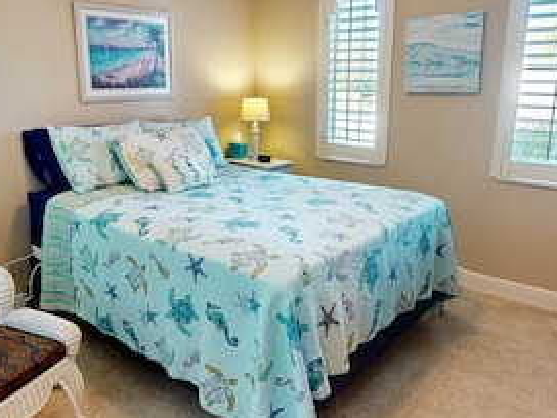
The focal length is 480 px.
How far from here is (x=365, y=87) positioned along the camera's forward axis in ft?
12.2

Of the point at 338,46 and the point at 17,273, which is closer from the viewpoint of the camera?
the point at 17,273

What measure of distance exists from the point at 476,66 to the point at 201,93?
6.98 ft

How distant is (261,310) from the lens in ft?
5.65

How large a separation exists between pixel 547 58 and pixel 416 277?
160 centimetres

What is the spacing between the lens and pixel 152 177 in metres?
2.88

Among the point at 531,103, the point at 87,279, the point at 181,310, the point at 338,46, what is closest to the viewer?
the point at 181,310

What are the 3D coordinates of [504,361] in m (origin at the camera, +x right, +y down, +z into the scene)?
(1.20, 0.81, 2.62)

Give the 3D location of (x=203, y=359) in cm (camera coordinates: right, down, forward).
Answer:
(-30, 59, 193)

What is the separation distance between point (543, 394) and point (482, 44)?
6.88 ft

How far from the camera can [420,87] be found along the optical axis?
340 cm

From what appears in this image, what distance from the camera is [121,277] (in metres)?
2.26

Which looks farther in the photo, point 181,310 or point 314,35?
point 314,35

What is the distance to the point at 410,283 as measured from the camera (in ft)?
8.25

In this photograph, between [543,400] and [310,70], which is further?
[310,70]

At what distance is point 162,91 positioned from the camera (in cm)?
365

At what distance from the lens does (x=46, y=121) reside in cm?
303

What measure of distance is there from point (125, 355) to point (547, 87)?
2.94 metres

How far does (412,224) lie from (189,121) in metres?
1.96

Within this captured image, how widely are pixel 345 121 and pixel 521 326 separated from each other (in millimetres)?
1933

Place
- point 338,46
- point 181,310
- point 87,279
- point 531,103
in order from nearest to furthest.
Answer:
point 181,310, point 87,279, point 531,103, point 338,46

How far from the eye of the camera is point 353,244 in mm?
2074

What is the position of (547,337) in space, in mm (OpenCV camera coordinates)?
(1567, 736, 2863)
